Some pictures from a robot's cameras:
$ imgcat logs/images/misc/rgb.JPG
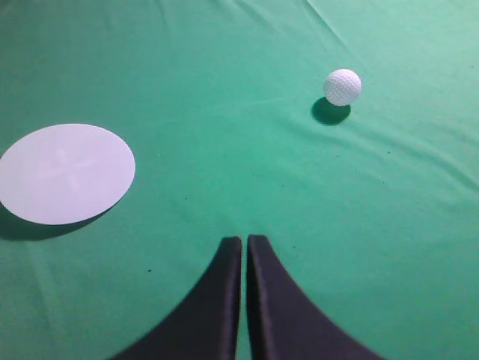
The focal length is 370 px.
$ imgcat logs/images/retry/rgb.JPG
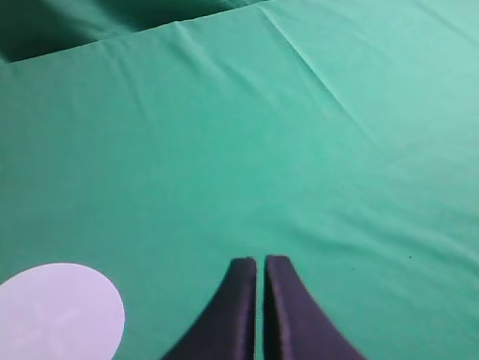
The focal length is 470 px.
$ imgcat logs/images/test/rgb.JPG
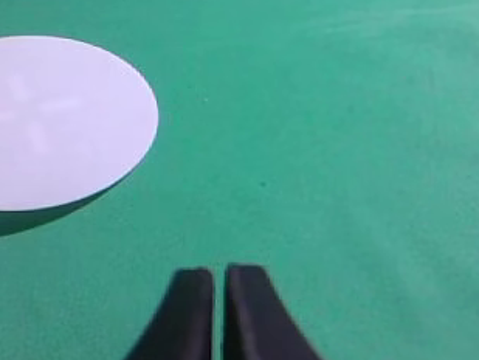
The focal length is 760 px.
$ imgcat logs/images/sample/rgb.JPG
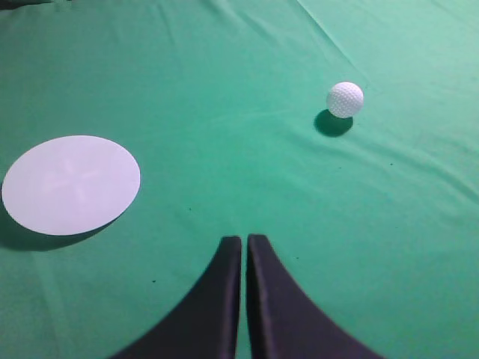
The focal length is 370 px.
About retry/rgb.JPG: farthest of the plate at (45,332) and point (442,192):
Point (442,192)
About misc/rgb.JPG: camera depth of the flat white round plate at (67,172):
0.339 metres
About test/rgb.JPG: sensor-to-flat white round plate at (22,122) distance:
0.332 metres
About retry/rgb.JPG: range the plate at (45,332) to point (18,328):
0.022 metres
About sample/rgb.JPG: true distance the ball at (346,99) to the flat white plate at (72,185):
0.287 metres
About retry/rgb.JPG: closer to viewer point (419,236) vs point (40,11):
Point (419,236)
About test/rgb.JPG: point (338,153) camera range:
0.323 metres
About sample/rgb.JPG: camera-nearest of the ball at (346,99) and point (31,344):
Point (31,344)
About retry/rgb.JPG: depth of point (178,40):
0.660 metres
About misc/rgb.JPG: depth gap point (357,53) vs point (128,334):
0.228 metres
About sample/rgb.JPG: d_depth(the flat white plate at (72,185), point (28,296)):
0.063 metres
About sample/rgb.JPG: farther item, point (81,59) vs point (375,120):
Point (81,59)
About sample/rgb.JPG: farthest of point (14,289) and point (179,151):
Point (179,151)
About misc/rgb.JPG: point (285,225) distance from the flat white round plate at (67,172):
0.203 metres
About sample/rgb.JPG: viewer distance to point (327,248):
0.312 metres
